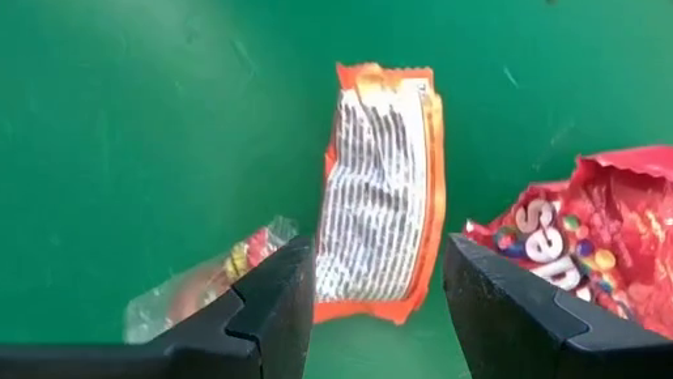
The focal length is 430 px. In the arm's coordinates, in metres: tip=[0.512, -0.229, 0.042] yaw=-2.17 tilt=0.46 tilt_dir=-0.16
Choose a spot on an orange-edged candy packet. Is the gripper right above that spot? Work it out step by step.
Orange-edged candy packet: at (382, 201)
Spot straight below the gripper: (395, 252)
Gap right in the image ≈ -0.004 m
Gap up in the image ≈ 0.015 m
Image right, in the arm's axes = (cos(yaw), sin(yaw)) = (cos(-2.17), sin(-2.17)) = (-0.564, -0.826)
Image up, in the arm's axes = (-sin(yaw), cos(yaw)) = (0.826, -0.564)
Move = gap right · image right + gap up · image up = -0.004 · (-0.564, -0.826) + 0.015 · (0.826, -0.564) = (0.015, -0.005) m
New position = tip + move = (0.512, -0.229) + (0.015, -0.005) = (0.527, -0.234) m
Distance to move = √(0.015² + (-0.005)²) = 0.016 m
Lined up (within 0.02 m)? 0.016 < 0.02, so yes
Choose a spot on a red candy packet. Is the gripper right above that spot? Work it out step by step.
Red candy packet: at (613, 247)
Spot straight below the gripper: (395, 252)
Gap right in the image ≈ 0.062 m
Gap up in the image ≈ 0.002 m
Image right, in the arm's axes = (cos(yaw), sin(yaw)) = (cos(-2.17), sin(-2.17)) = (-0.564, -0.826)
Image up, in the arm's axes = (-sin(yaw), cos(yaw)) = (0.826, -0.564)
Move = gap right · image right + gap up · image up = 0.062 · (-0.564, -0.826) + 0.002 · (0.826, -0.564) = (-0.033, -0.052) m
New position = tip + move = (0.512, -0.229) + (-0.033, -0.052) = (0.479, -0.281) m
Distance to move = √((-0.033)² + (-0.052)²) = 0.062 m
Lined up (within 0.02 m)? 0.062 ≥ 0.02, so no
